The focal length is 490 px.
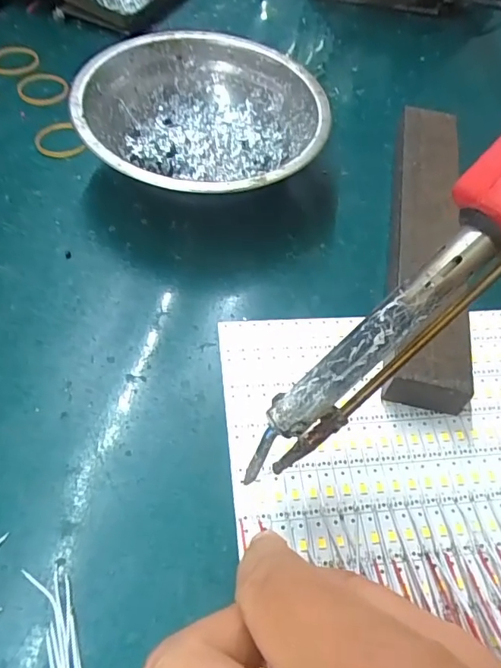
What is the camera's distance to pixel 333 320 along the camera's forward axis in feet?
0.746

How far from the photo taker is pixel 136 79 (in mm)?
275

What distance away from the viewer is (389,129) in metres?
0.313

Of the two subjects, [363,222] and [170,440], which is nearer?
[170,440]

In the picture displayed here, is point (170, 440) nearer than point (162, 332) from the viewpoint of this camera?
Yes

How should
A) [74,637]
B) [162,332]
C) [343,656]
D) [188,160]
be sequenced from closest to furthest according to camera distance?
1. [343,656]
2. [74,637]
3. [162,332]
4. [188,160]

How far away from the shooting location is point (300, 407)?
0.152 meters

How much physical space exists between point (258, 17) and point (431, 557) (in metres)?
0.381

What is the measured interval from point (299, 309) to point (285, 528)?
9.8cm

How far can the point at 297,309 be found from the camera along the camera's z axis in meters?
0.229

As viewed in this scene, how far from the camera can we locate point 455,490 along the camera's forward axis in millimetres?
188

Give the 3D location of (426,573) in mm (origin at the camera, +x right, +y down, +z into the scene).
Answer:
(62, 84, 170)

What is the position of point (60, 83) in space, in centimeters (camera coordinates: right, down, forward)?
(-12.1, -15.9, 31.0)

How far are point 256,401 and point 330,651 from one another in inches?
4.65

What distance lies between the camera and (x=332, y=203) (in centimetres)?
26.9

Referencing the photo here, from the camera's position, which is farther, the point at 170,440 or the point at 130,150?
the point at 130,150

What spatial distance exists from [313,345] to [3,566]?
0.143 metres

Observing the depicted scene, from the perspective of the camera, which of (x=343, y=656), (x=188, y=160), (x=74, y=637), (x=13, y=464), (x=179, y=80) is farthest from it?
(x=179, y=80)

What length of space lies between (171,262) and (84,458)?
101 millimetres

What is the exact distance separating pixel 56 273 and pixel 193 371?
0.084 metres

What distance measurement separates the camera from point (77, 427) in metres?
0.190

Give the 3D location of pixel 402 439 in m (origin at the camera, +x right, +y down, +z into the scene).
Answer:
(0.062, 0.043, 0.198)

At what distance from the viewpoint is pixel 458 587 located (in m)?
0.168
